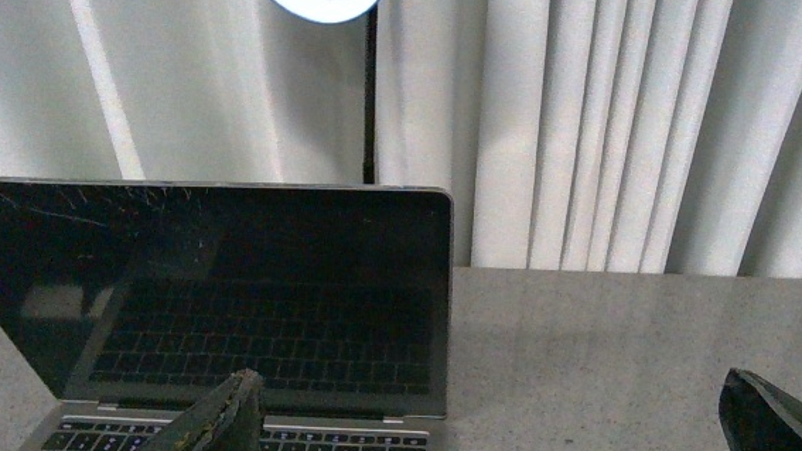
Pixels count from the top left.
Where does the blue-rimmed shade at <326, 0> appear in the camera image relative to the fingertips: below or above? The blue-rimmed shade at <326, 0> appears above the fingertips in the camera image.
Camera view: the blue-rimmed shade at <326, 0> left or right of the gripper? Left, as far as I can tell.
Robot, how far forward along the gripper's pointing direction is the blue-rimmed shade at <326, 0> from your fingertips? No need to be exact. Still 14 in.
